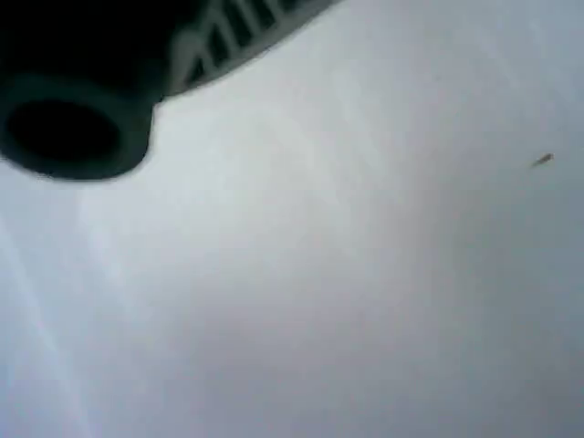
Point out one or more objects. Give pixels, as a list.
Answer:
- black sleeve [66, 128]

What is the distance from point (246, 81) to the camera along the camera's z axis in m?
0.19

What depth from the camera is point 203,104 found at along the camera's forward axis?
0.642 feet

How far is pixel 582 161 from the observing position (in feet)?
0.61

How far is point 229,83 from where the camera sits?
0.19 m
